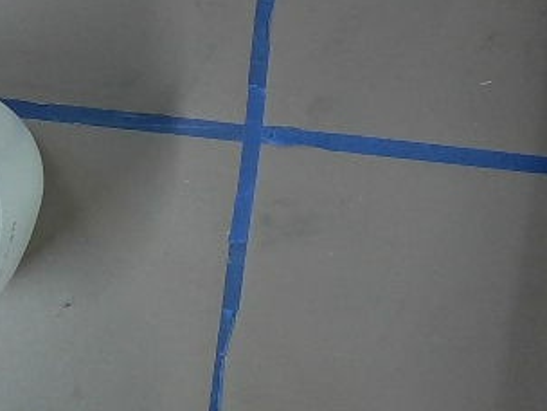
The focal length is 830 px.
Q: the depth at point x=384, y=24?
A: 0.450 m
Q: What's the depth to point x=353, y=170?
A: 0.466 m
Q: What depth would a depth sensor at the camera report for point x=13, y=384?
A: 0.484 m
